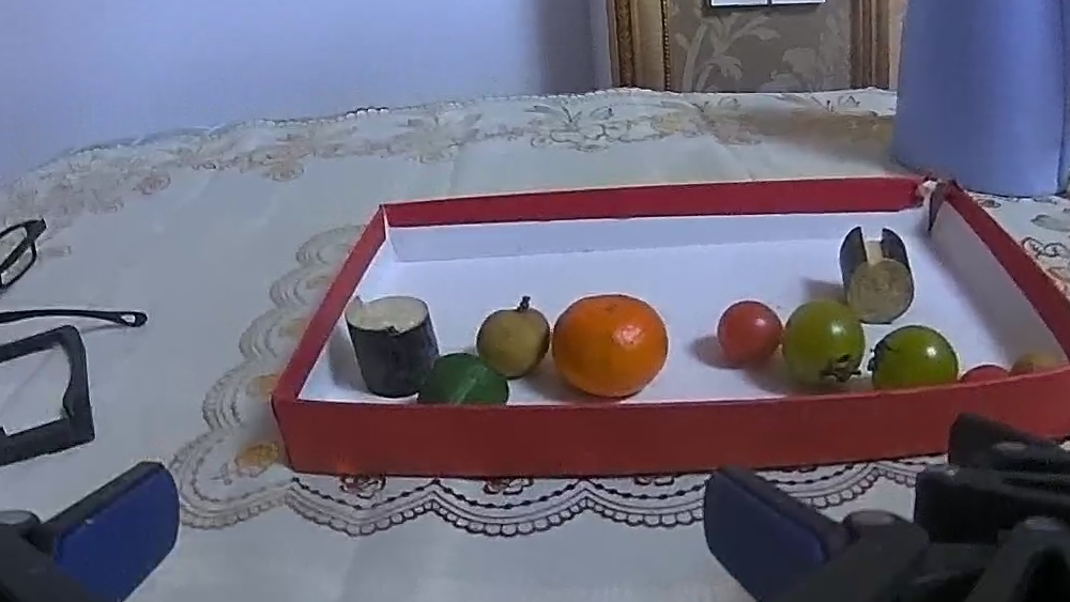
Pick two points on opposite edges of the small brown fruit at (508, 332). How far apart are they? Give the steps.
Physical size ≈ 2.8 cm
Opposite edges: (490, 314), (539, 364)
Size in pixels = sqrt((539 - 490)^2 + (364 - 314)^2) = 70 px
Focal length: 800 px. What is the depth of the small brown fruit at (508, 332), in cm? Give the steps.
Depth = focal length * physical size / size in pixels = 800 * 2.8 / 70 = 32.0 cm
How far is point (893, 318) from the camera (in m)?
0.315
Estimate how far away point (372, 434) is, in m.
0.265
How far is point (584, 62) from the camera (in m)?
1.035
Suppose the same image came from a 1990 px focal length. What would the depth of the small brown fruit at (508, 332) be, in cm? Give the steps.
Depth = focal length * physical size / size in pixels = 1990 * 2.8 / 70 = 79.6 cm
